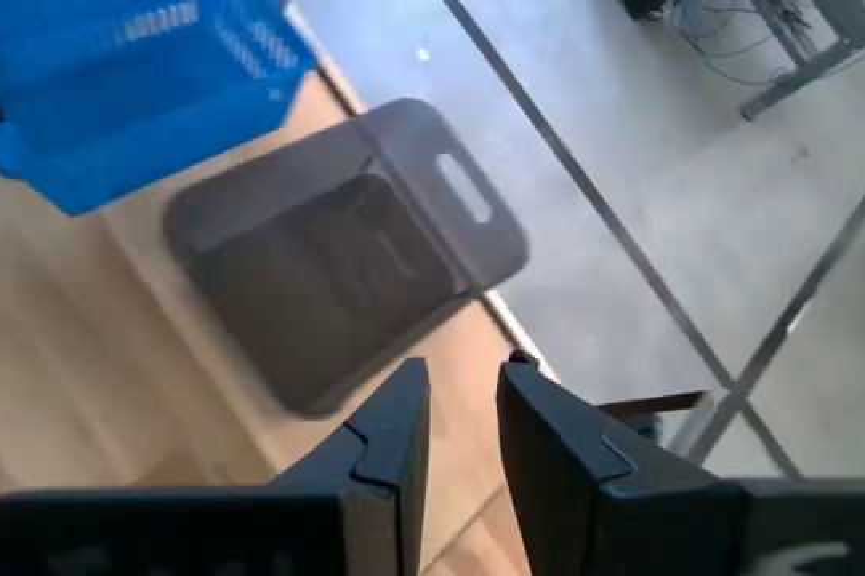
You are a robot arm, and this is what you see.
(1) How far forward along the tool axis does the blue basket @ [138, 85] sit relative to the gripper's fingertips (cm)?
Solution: 27 cm
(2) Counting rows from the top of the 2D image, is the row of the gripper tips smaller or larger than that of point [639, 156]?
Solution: larger
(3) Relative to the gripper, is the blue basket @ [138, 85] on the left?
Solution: yep
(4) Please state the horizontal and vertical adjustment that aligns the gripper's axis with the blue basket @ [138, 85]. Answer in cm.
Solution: left: 20 cm, up: 6 cm
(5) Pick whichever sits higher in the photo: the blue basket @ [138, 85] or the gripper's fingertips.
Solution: the blue basket @ [138, 85]
